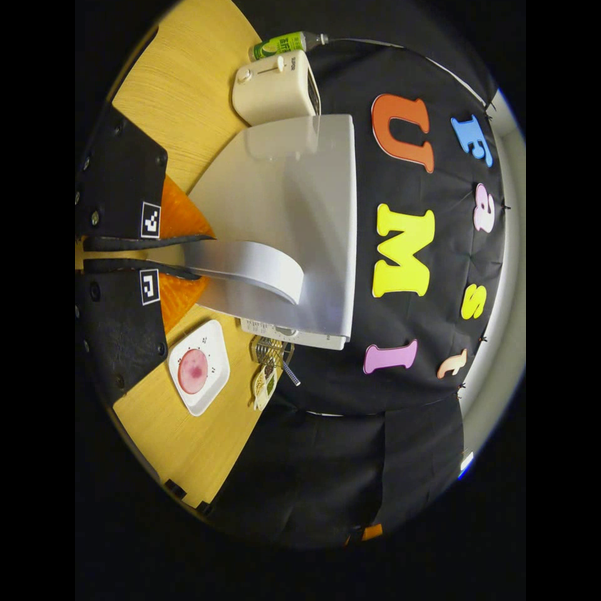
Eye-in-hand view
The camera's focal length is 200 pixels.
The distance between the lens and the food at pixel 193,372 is 10.2 inches.
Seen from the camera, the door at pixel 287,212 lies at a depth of 5.4 inches.
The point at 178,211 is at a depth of 3.2 inches.
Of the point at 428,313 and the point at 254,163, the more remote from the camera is the point at 428,313.
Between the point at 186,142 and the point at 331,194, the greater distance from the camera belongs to the point at 186,142.
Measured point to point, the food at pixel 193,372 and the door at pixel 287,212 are 11.2 inches apart.
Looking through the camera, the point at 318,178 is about 5.7 inches away.
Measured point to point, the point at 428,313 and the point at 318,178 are 33.4 inches apart.
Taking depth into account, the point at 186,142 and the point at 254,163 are 5.2 inches apart.
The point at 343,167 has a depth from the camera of 5.7 inches.
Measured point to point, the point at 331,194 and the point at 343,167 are 1.5 inches apart.
